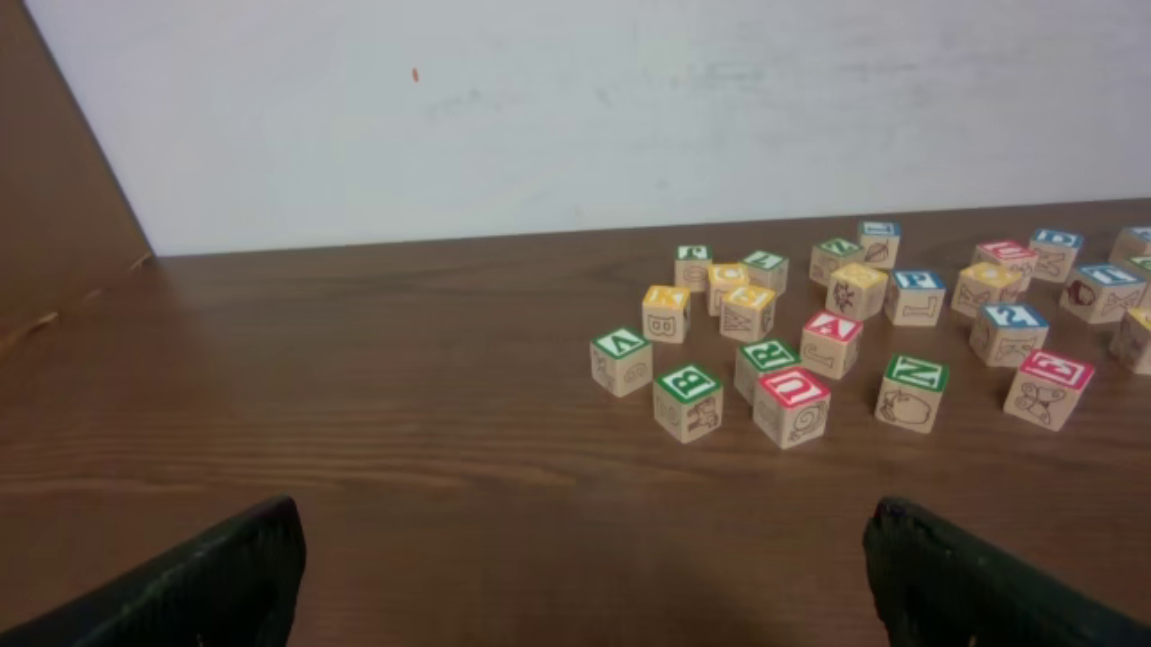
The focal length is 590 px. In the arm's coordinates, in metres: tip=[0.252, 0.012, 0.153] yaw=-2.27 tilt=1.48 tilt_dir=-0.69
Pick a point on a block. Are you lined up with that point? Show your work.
Block: pixel (1052, 378)
Spot straight below the gripper: below the picture
Error right in the picture ≈ 0.247 m
Error up in the picture ≈ 0.189 m
Picture right, in the arm's axes = (cos(yaw), sin(yaw)) = (cos(-2.27), sin(-2.27)) = (-0.644, -0.765)
Picture up, in the arm's axes = (-sin(yaw), cos(yaw)) = (0.765, -0.644)
Move = error right * picture right + error up * picture up = 0.247 * (-0.644, -0.765) + 0.189 * (0.765, -0.644) = (-0.014, -0.311) m
Target = tip + move = (0.252, 0.012) + (-0.014, -0.311) = (0.238, -0.299) m
Distance to move = sqrt((-0.014)^2 + (-0.311)^2) = 0.311 m
Lined up (within 0.02 m)? 0.311 >= 0.02, so no
